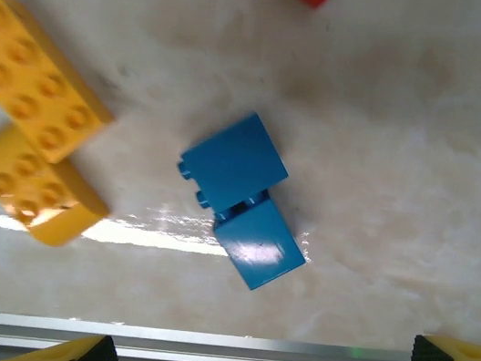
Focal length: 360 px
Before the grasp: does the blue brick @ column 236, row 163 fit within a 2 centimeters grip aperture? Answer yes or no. No.
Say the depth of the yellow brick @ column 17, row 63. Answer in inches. It's about 6 inches away.
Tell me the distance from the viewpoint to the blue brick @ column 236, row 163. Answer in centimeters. I'd estimate 16 centimeters.
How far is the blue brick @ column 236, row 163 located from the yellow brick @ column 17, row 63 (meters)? Looks like 0.10 meters.
